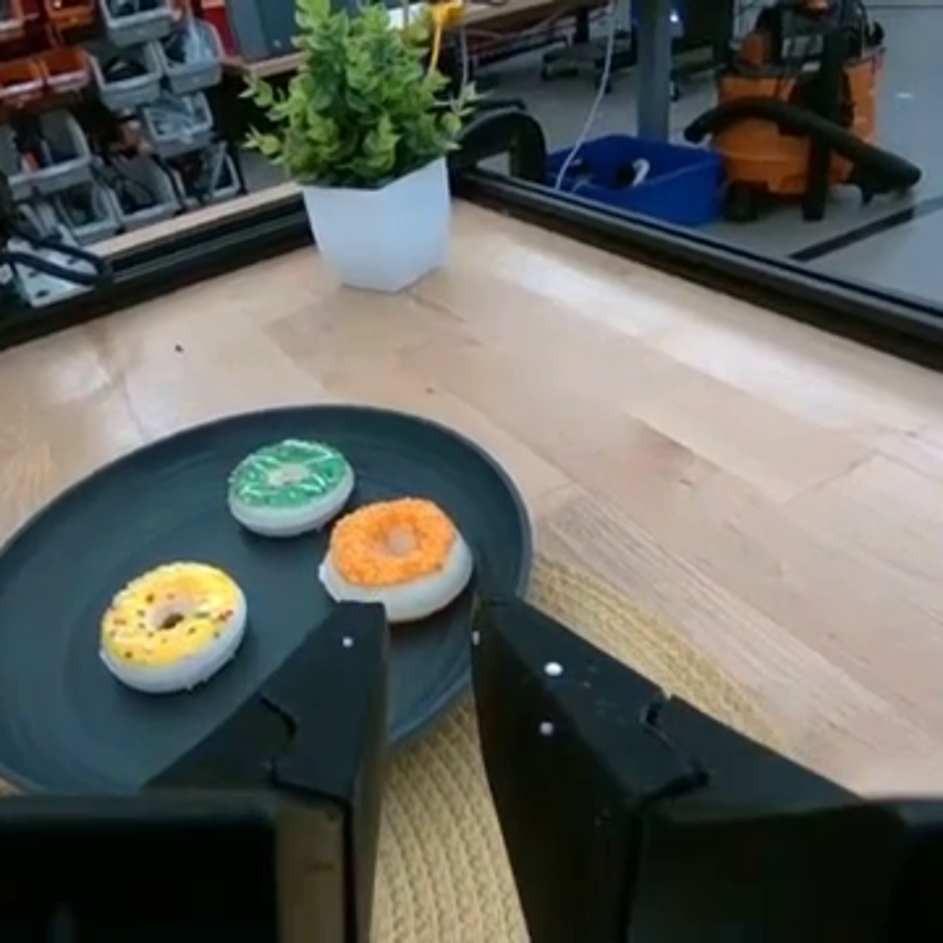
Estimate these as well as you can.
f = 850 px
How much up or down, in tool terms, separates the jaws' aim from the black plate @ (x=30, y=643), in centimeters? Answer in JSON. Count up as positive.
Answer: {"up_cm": -10}
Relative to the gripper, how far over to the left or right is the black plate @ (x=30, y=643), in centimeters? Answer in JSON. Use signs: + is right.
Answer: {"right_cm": -12}
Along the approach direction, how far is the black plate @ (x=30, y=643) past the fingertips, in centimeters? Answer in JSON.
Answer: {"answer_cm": 16}
